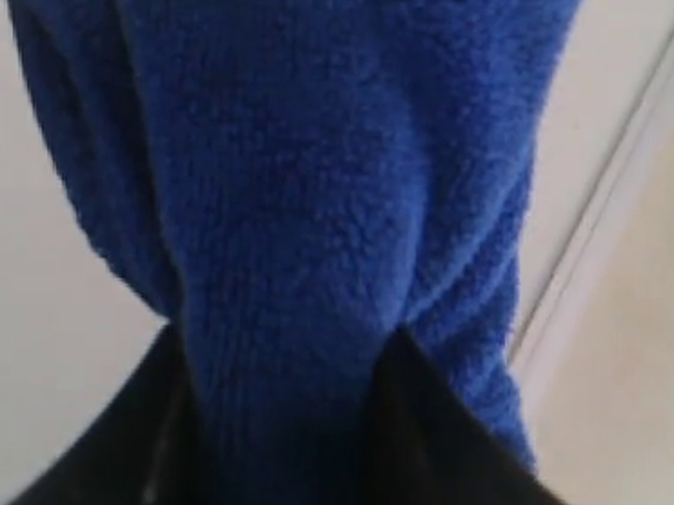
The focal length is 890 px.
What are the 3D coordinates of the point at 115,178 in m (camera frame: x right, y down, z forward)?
(-0.024, -0.008, 0.094)

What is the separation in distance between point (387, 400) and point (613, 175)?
0.194 metres

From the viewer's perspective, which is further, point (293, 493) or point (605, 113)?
point (605, 113)

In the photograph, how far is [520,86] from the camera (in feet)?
0.314

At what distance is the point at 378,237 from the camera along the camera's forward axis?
3.55 inches

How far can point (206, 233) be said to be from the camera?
8.9 cm

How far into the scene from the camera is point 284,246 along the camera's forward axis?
88mm

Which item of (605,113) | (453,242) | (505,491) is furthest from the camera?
(605,113)

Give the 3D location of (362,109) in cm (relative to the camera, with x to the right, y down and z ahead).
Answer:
(0.3, -1.4, 8.8)

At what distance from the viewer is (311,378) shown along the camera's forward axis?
92mm

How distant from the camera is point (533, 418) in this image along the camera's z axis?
0.263 metres

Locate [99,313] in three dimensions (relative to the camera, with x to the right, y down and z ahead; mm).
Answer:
(-52, 13, 195)

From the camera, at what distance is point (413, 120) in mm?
91

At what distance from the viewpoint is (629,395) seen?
11.10 inches

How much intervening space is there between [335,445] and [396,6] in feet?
0.148

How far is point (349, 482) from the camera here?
9.7cm

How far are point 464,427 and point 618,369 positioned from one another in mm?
208

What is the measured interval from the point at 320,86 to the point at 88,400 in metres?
0.133

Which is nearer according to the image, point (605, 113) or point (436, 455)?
point (436, 455)

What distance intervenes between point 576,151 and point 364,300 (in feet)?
0.594

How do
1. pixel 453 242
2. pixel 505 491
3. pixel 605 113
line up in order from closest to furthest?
pixel 505 491
pixel 453 242
pixel 605 113

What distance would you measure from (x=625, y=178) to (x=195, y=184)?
0.675 ft
